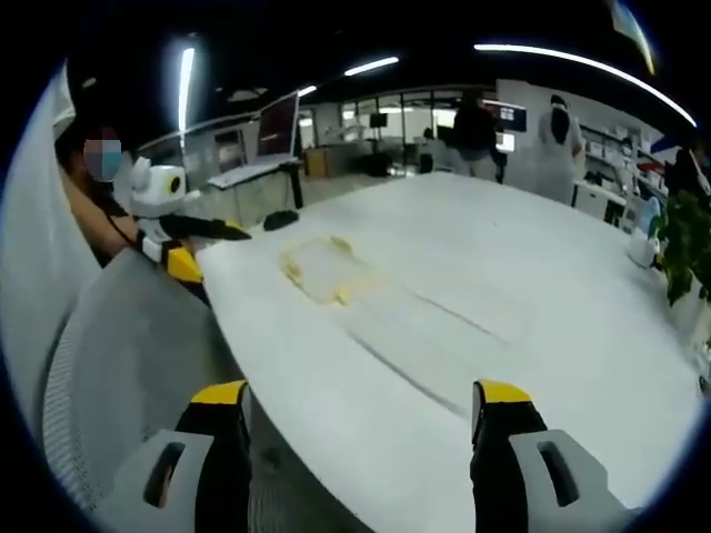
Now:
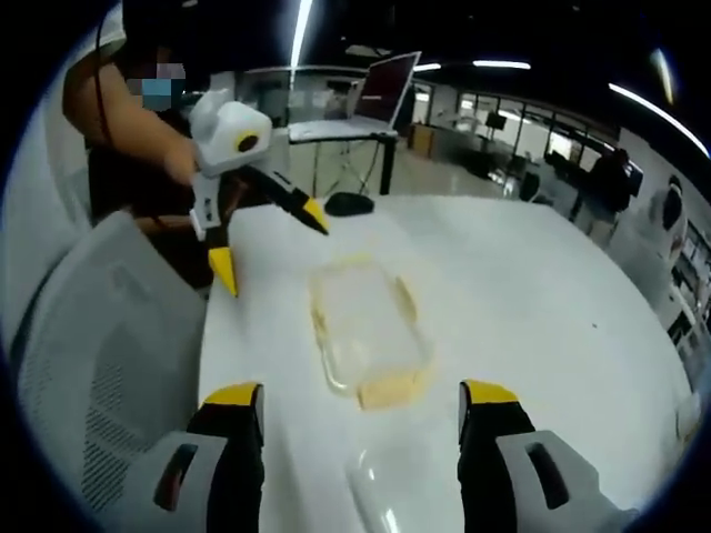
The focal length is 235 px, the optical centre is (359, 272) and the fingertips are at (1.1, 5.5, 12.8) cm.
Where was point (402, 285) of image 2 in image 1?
[338, 240]
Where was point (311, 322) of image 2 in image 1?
[287, 277]
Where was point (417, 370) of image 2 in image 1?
[365, 277]
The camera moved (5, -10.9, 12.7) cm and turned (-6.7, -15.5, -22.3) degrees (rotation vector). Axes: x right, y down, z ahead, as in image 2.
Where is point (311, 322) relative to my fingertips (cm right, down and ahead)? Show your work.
Match in image 1: (287, 277)
Lens distortion: small
Without the rotation = (287, 277) rotated by (6.7, 15.5, 22.3) degrees = (359, 236)
Shift in y = 236 − 322 = -86 px
Pixels from centre = 236 − 272 = -36 px
Depth = (focal length × move down − pixels from centre × move ahead) / shift = (235 × (-10.9) − (-36) × 12.7) / (-86) = (-2561.5 − (-457.2)) / (-86) = -2104.3 / (-86) = 24.5 cm
Right of the camera ≈ -5.1 cm
Down from the camera ≈ 5.4 cm
Offset = (right, down, depth) − fingertips = (-5.1, 5.4, 24.5) − (1.1, 5.5, 12.8) = (-6.2, -0.1, 11.7) cm
Between the fingers? no
